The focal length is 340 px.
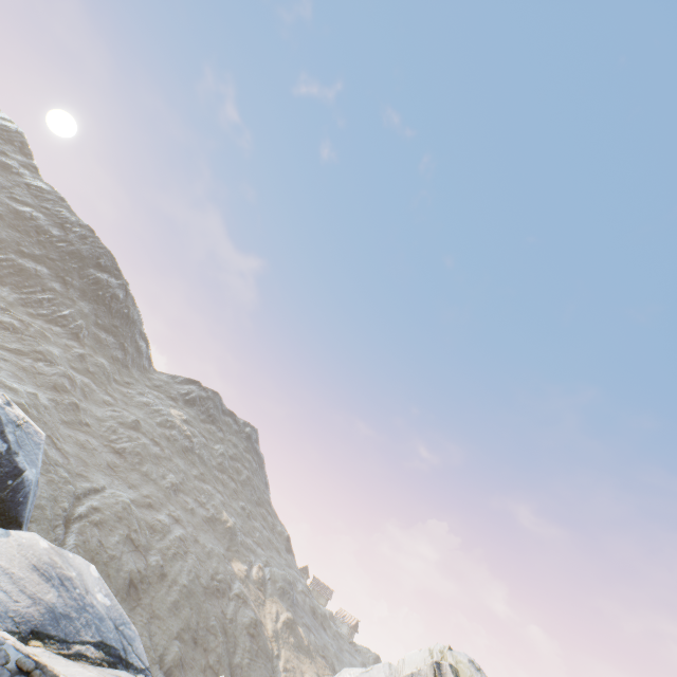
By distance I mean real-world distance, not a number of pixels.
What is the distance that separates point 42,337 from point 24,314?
765cm

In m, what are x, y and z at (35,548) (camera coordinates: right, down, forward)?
(-10.02, 6.94, 11.19)

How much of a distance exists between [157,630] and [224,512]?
3622cm

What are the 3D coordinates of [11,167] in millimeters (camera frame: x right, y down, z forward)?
(-71632, -37378, 74062)

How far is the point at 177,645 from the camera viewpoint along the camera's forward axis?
27547 millimetres

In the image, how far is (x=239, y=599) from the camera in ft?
140

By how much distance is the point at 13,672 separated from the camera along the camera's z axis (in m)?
6.04

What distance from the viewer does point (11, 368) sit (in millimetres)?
39938

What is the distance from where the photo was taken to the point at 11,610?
874cm

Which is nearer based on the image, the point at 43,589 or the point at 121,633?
the point at 43,589

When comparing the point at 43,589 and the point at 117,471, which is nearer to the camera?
the point at 43,589

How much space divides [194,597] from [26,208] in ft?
268

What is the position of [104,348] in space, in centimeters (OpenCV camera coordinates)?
(-5014, 215, 7244)

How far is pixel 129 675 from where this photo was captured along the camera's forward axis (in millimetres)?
10367

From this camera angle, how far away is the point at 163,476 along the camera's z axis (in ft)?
171

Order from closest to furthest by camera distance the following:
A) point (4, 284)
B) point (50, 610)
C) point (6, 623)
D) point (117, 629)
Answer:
point (6, 623) → point (50, 610) → point (117, 629) → point (4, 284)

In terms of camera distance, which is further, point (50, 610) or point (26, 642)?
point (50, 610)

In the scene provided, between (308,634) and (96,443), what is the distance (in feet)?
137

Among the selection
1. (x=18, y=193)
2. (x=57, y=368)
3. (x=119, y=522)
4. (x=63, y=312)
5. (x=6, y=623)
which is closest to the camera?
(x=6, y=623)

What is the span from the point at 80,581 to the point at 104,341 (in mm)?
75064

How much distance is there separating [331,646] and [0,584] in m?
65.2

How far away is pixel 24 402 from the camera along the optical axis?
33969mm

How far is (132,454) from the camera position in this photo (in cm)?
4928
